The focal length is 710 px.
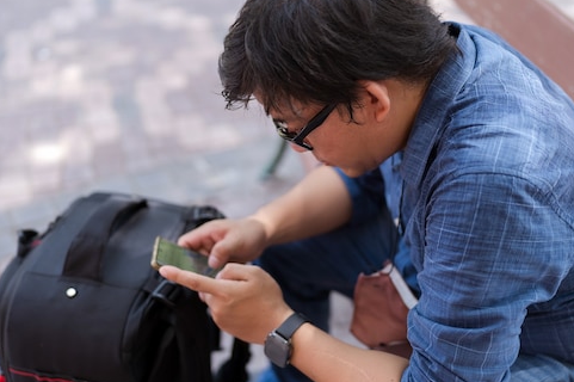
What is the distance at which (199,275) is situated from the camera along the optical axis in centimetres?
144

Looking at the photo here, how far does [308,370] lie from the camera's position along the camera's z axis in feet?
4.51

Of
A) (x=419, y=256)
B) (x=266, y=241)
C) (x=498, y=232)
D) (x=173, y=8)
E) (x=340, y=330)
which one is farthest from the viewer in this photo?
(x=173, y=8)

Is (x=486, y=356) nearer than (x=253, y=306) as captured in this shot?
Yes

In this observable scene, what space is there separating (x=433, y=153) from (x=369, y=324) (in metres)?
0.59

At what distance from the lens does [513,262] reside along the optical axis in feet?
3.57

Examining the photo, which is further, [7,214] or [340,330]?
[7,214]

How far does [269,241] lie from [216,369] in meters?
0.67

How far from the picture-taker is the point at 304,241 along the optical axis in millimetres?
1844

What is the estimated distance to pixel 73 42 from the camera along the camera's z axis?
13.6 ft

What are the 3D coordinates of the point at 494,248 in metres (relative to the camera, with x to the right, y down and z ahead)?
(0.32, 0.09, 1.09)

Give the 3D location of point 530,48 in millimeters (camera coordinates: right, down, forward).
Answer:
(720, -421, 2068)

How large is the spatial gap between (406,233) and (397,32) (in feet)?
1.41

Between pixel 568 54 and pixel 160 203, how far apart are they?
46.1 inches

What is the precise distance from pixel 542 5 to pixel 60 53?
9.34 feet

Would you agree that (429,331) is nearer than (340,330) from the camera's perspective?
Yes

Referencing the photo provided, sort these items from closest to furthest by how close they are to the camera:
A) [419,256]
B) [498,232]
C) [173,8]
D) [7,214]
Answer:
[498,232] → [419,256] → [7,214] → [173,8]

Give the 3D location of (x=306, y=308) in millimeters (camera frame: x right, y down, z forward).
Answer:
(53, 321, 1947)

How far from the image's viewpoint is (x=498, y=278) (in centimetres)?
109

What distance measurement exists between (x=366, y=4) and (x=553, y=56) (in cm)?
103

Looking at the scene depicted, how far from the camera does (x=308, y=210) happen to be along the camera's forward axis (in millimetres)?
1769

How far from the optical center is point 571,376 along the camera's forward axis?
1.34 metres

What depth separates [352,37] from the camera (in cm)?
113
